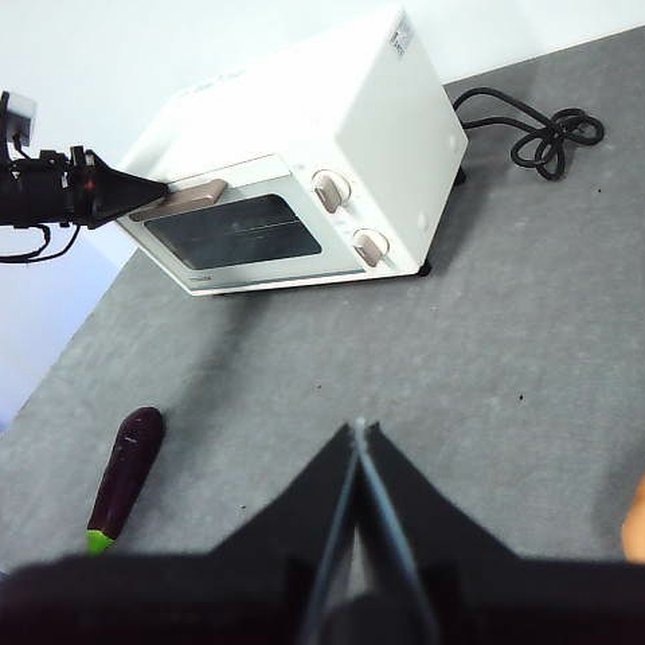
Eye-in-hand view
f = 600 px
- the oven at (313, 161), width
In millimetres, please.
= 268
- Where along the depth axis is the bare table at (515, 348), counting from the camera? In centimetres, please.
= 52.5
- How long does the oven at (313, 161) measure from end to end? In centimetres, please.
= 41.6
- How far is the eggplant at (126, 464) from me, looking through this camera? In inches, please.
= 25.7
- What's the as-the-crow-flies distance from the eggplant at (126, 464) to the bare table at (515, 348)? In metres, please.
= 0.426
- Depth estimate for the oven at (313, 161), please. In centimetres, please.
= 52.7
